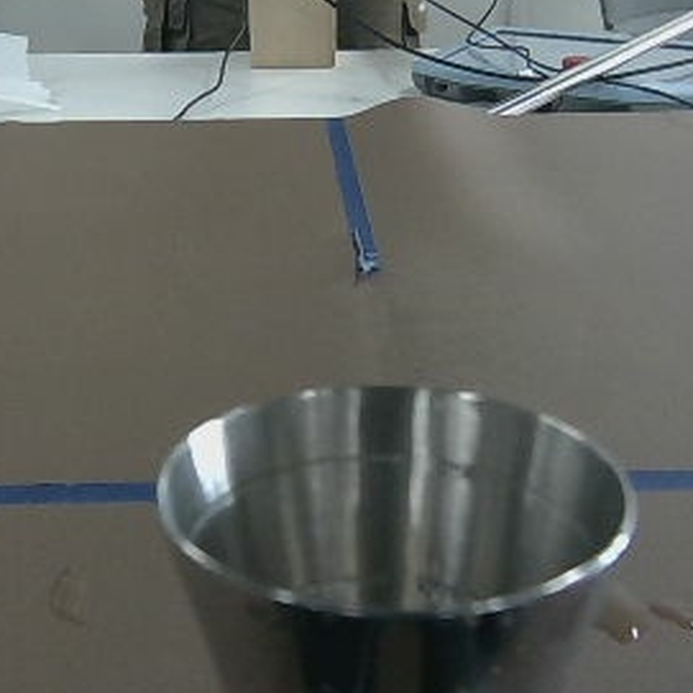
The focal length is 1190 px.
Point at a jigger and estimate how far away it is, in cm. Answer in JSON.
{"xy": [397, 586], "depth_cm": 21.3}
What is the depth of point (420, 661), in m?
0.162
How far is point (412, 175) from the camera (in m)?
0.605
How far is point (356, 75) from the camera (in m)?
1.271
